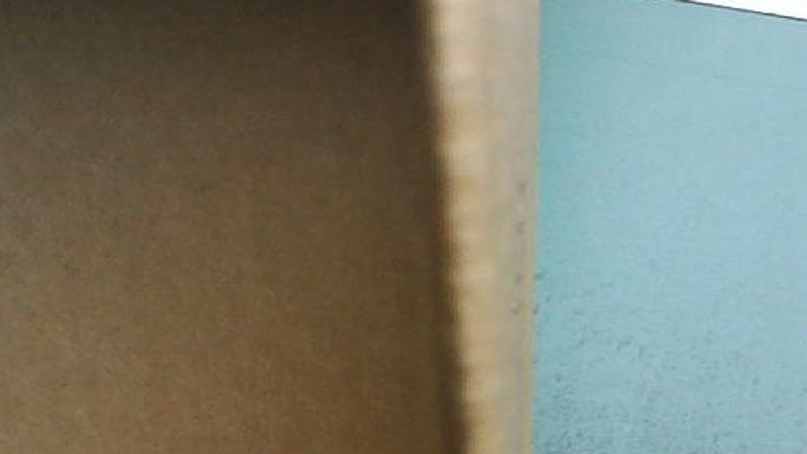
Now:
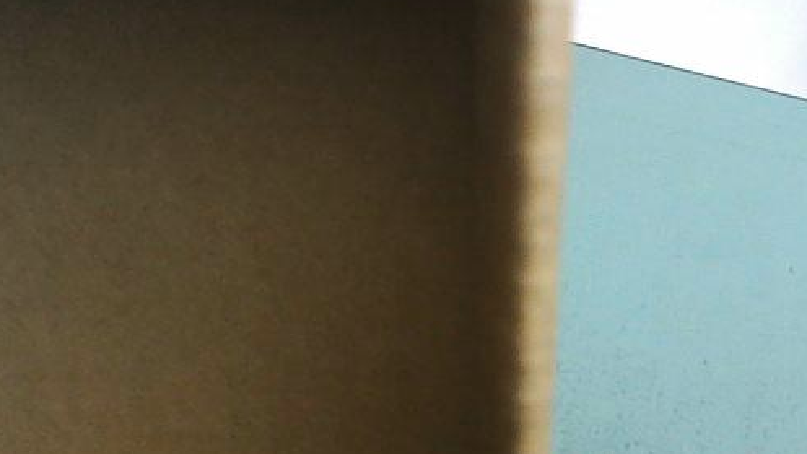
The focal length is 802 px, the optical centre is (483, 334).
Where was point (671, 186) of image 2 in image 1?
[778, 150]
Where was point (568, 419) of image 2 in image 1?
[651, 407]
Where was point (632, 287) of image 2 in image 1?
[728, 264]
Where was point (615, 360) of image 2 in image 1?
[706, 344]
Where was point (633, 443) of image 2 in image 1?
[723, 434]
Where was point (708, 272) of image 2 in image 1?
out of view
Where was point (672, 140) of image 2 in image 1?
[782, 99]
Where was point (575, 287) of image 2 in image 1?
[664, 265]
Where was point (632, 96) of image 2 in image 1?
[737, 53]
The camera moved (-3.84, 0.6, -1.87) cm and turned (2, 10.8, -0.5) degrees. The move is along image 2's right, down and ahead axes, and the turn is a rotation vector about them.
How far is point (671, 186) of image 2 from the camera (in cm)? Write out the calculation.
In image 1: (778, 150)
Lens distortion: small
Corrected for the turn = (778, 150) rotated by (-2, -10.8, 0.5) degrees = (616, 189)
Disparity in x = 616 - 671 = -55 px
Pixels from centre = 616 - 483 = 133 px
Depth = (focal length * move right - pixels from centre * move ahead) / disparity = (802 * (-3.84) - 133 * (-1.87)) / (-55) = (-3079.68 - (-248.71)) / (-55) = -2830.97 / (-55) = 51.5 cm
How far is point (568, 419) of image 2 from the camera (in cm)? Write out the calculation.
In image 1: (651, 407)
Lens distortion: small
Corrected for the turn = (651, 407) rotated by (-2, -10.8, 0.5) degrees = (497, 434)
Disparity in x = 497 - 568 = -71 px
Pixels from centre = 497 - 483 = 14 px
Depth = (focal length * move right - pixels from centre * move ahead) / disparity = (802 * (-3.84) - 14 * (-1.87)) / (-71) = (-3079.68 - (-26.18)) / (-71) = -3053.5 / (-71) = 43.0 cm
